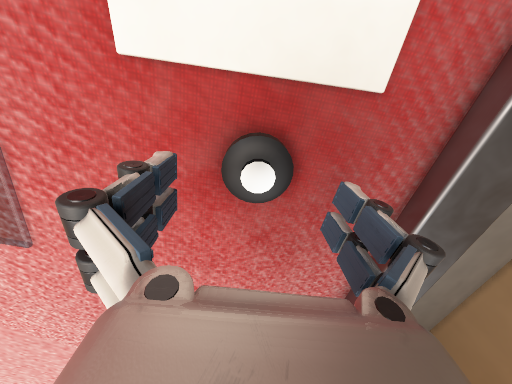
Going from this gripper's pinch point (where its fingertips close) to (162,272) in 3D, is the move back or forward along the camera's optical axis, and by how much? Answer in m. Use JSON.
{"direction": "back", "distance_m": 0.098}

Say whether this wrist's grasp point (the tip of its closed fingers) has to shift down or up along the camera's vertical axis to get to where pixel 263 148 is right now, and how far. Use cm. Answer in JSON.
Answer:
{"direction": "up", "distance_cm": 4.1}

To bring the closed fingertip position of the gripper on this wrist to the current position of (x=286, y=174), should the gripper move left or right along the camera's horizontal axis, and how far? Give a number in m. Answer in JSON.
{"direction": "right", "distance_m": 0.028}

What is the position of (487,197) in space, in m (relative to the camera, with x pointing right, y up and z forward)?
(0.226, -0.005, 0.186)

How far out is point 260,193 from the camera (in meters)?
0.19

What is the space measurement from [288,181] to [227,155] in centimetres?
6.4

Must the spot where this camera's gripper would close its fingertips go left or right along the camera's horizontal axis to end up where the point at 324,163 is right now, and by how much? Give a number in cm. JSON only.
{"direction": "right", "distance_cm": 7.0}

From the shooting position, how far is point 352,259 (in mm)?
118

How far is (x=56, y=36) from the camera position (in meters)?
0.14

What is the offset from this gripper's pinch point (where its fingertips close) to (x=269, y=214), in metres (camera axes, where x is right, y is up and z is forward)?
(0.015, -0.024, 0.077)

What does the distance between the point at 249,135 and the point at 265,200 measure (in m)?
0.07

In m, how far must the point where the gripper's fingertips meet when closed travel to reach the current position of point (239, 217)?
0.09

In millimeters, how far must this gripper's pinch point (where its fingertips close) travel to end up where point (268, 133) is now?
68

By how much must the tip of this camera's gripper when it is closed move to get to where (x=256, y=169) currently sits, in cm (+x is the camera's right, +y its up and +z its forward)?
(0.0, 2.3, 2.0)

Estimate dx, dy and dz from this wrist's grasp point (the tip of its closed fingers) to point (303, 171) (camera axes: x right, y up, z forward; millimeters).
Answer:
(50, 24, 52)

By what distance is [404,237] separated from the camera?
0.10 meters

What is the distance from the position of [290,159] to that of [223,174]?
6.5 cm

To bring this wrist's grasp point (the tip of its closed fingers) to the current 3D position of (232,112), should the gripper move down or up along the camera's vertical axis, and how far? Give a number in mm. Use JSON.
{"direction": "up", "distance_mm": 74}

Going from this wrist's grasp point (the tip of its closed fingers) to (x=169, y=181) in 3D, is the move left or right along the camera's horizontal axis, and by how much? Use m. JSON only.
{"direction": "left", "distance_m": 0.057}

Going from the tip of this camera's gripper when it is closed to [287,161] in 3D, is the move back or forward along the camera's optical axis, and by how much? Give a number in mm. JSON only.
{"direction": "forward", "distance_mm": 27}
